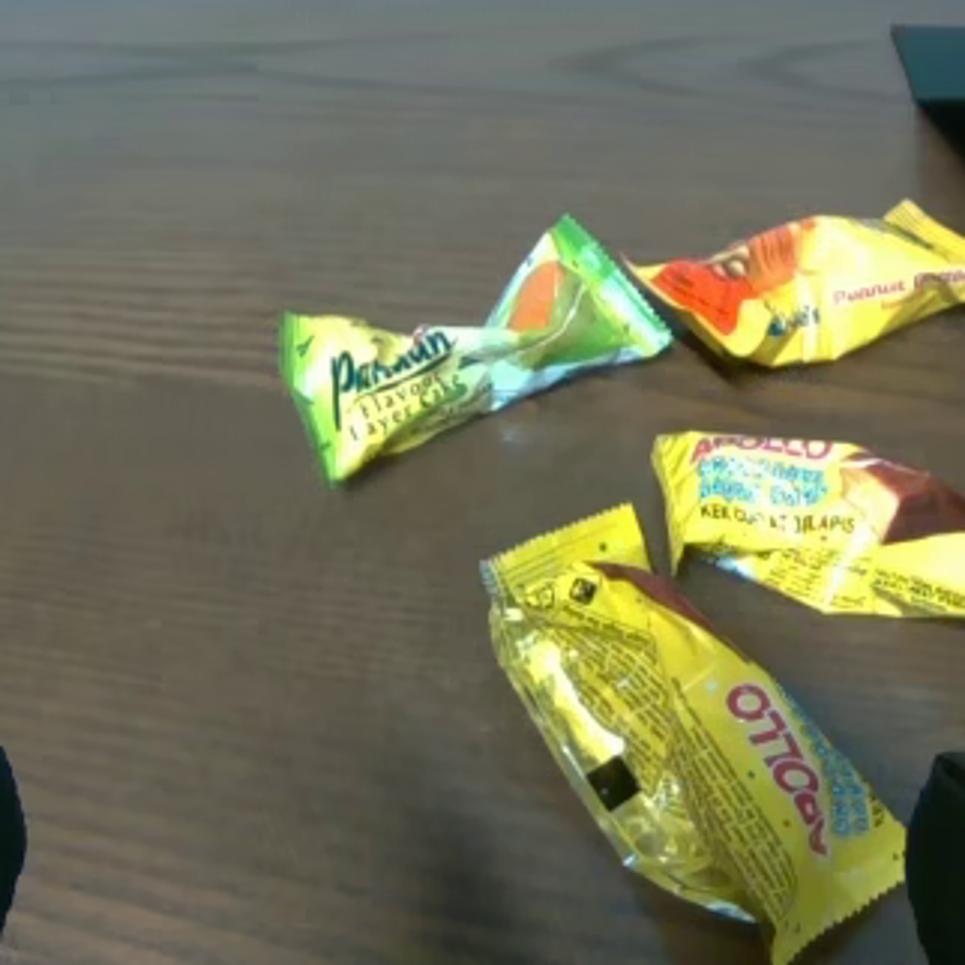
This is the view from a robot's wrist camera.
My fingers vs the yellow packet at pixel (738, 813): how far apart, left to right? In cm, please. Reply in plain English.
For the fingers to line up with the yellow packet at pixel (738, 813), the hand should shift 5.9cm right.
Are you pointing at the green packet at pixel (385, 385) closely enough that the miss is under 2cm? Return a boolean.
False
Please report the distance between the fingertips and the Apollo packet at pixel (819, 286). In cm, please. Reply in plain English.
The distance separating the Apollo packet at pixel (819, 286) from the fingertips is 26.1cm.
Is the gripper going to be short of the green packet at pixel (385, 385) even after moving 10cm in the direction it points? Return a boolean.
True
Robot, how far up or down in your own frame do you need to shift to line up with the yellow packet at pixel (738, 813)? In cm, please. Reply in plain English.
The gripper's vertical error to the yellow packet at pixel (738, 813), expressed in its own frame, is 8.1cm down.
